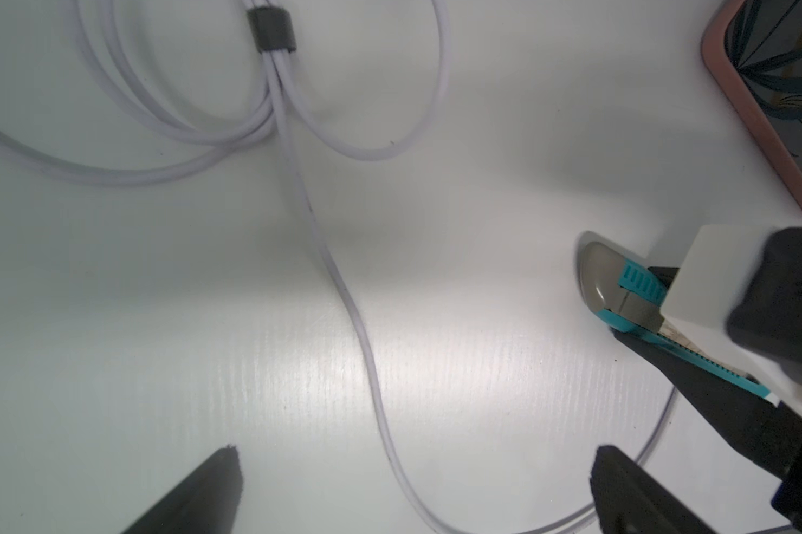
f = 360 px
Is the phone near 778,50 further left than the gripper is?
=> no
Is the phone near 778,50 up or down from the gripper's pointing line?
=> In the gripper's frame, pointing straight at the phone near 778,50 requires the gripper to move up.
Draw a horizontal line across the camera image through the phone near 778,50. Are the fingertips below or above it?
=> In the camera image, the fingertips are below the phone near 778,50.
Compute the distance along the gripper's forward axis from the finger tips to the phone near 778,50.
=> The remaining forward travel before the fingers are even with the phone near 778,50 is 16.3 cm.
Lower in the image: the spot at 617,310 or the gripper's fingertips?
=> In the image, the gripper's fingertips appear lower than the spot at 617,310.
